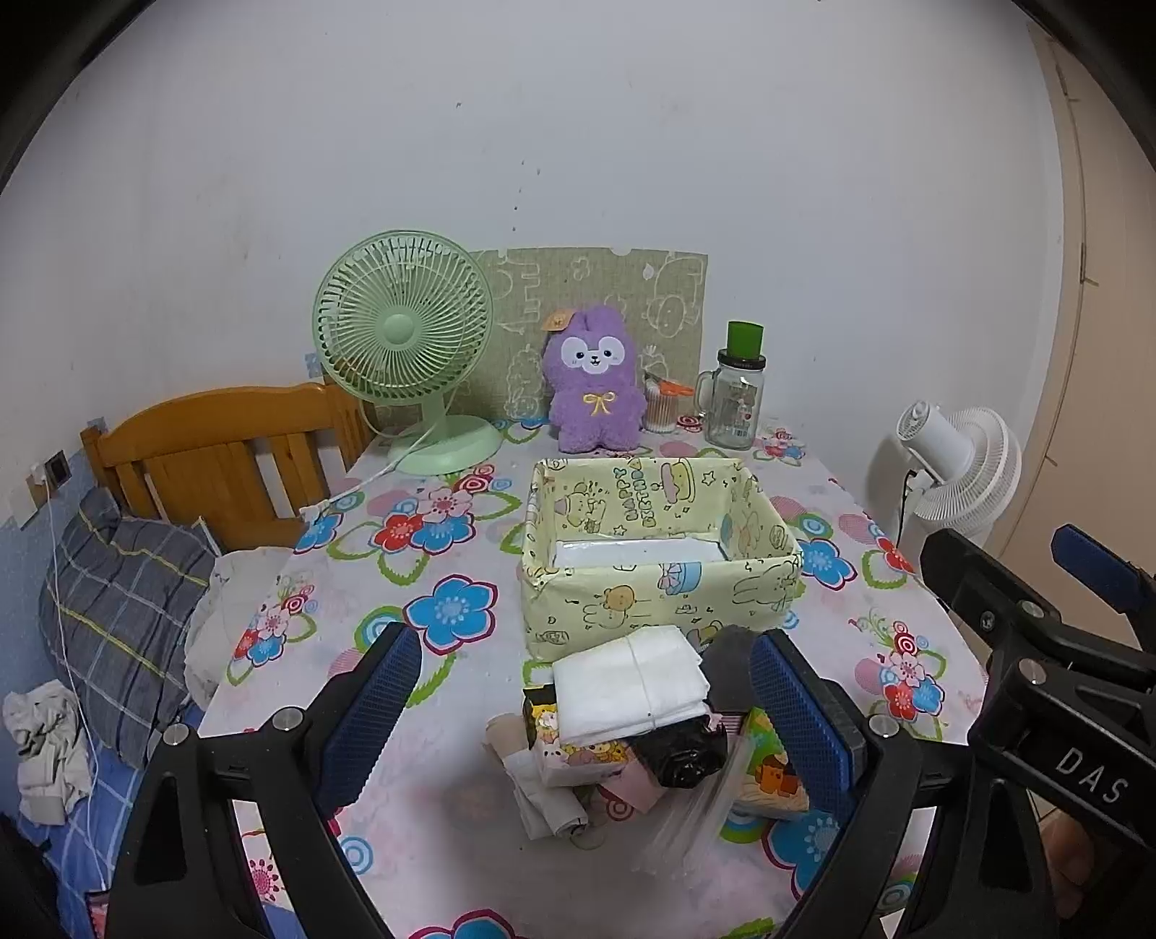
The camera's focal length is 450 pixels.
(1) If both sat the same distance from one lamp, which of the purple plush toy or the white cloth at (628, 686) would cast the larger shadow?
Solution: the purple plush toy
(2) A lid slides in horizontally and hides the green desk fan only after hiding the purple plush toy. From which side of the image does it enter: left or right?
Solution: right
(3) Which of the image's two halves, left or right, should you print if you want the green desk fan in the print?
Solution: left
